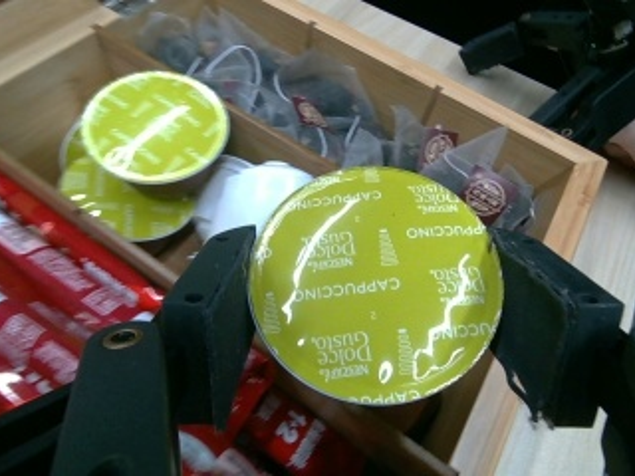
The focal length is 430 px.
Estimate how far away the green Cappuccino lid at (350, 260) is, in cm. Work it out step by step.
True size ~ 4.9 cm
Opposite edges: (287, 198), (463, 373)
Size in pixels = sqrt((463 - 287)**2 + (373 - 198)**2) = 248 px
Depth = focal length * true size / size in pixels = 430 * 4.9 / 248 = 8.5 cm
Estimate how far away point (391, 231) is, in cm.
8.8
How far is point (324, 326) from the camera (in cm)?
8.2
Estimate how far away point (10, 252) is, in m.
0.140
